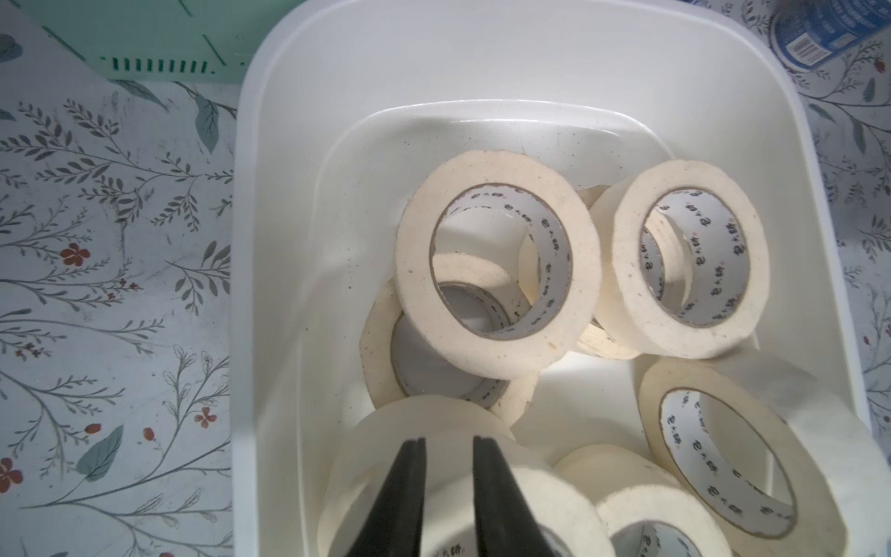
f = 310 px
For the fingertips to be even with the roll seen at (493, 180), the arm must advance 4.4 in.
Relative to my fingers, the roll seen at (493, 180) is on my right.
